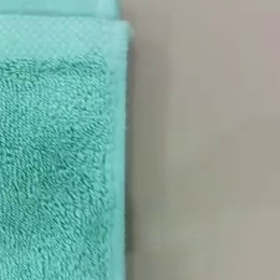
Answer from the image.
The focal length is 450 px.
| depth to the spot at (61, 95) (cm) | 17 |
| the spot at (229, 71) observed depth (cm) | 18 |
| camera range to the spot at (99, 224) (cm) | 17 |
